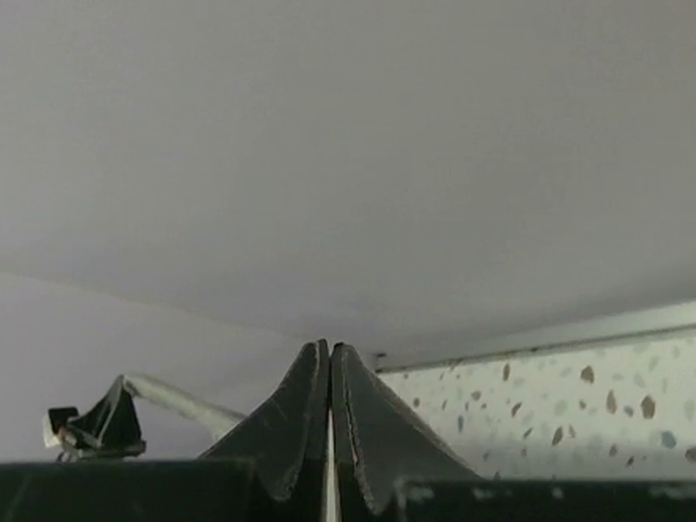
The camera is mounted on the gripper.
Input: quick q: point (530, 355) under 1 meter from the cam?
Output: yes
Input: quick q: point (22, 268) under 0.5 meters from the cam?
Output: no
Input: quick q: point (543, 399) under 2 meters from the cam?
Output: yes
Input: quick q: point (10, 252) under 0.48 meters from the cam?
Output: no
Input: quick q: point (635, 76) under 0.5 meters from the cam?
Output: yes
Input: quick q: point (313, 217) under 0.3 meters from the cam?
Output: no
